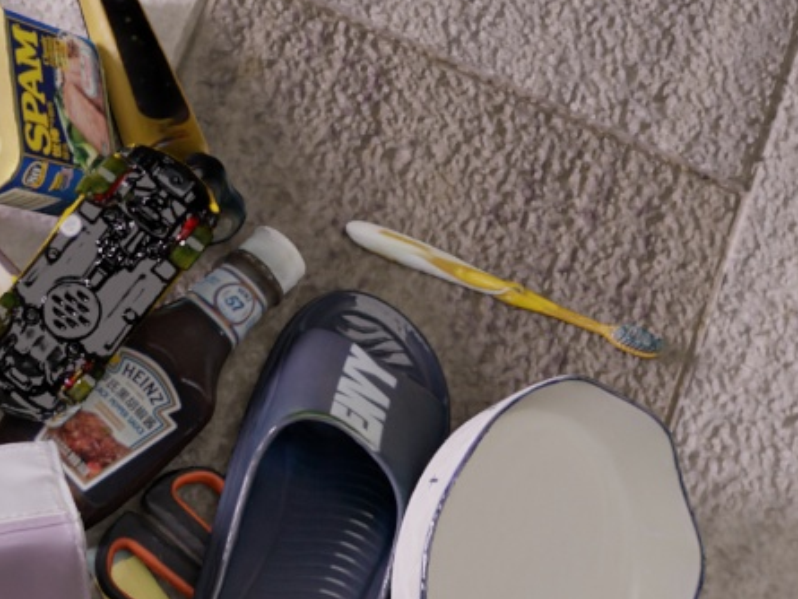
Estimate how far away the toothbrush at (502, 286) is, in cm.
91.4
